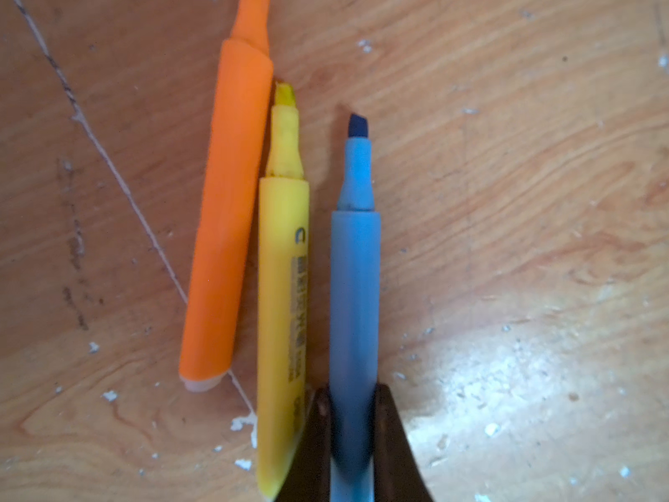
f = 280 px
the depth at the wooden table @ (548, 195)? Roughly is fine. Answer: 9 centimeters
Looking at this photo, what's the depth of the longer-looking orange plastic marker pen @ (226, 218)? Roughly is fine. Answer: 9 centimeters
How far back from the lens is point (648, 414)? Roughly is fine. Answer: 9 centimeters
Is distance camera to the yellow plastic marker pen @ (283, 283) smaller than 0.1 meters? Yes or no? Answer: Yes
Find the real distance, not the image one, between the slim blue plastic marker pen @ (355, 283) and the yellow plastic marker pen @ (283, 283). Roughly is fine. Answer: 2 centimeters
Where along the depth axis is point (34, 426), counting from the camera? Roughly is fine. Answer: 12 centimeters
